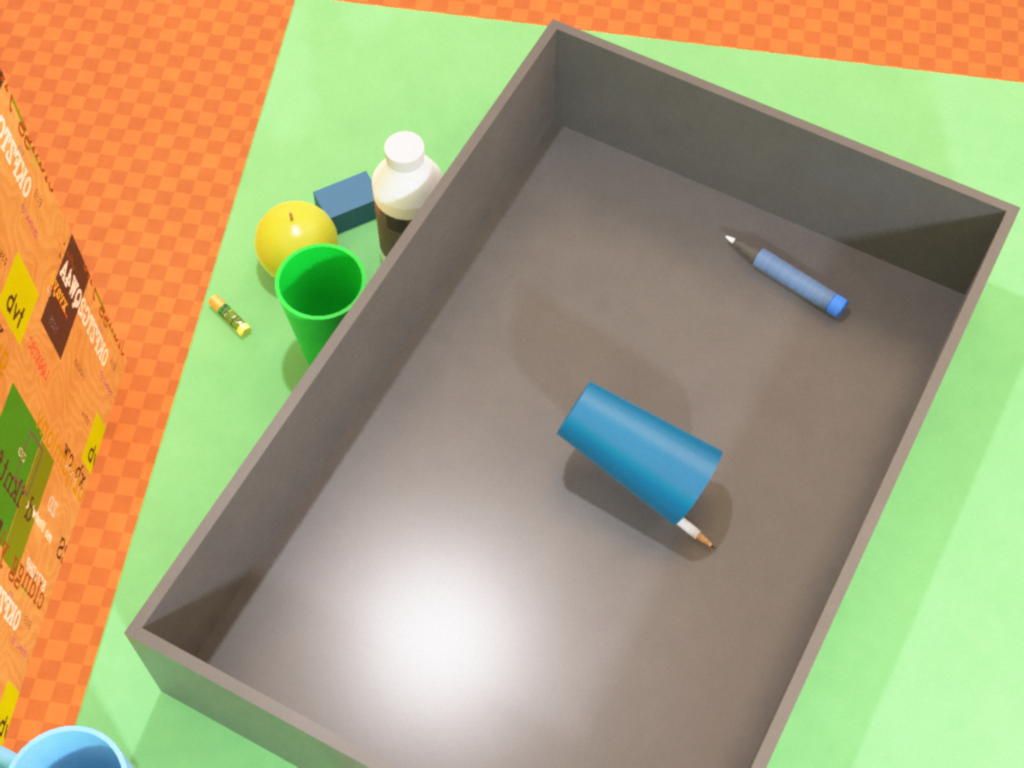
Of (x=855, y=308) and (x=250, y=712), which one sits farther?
(x=855, y=308)

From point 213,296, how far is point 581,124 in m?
0.352

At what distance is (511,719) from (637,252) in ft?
1.355

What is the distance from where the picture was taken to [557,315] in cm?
122.3

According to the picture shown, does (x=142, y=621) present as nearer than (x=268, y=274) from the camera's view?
Yes

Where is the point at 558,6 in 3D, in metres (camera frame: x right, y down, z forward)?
(0.076, -0.617, 2.448)

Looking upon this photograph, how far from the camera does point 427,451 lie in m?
1.162

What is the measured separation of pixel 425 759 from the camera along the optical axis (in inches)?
41.08

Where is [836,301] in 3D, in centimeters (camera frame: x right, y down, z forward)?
(26.3, -6.7, 121.2)

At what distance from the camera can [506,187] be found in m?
1.281

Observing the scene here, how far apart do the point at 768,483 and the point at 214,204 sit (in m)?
1.319

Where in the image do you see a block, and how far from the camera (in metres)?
[348,202], 1.250 metres

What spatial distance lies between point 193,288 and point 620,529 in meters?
1.203

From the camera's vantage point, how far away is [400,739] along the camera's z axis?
1050 mm

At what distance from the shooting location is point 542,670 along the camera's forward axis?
1075 mm

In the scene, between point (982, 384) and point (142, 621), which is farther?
point (982, 384)

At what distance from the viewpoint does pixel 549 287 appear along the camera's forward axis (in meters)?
1.237

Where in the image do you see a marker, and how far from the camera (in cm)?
[793, 278], 122.4 cm

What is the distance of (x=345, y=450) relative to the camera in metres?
1.162
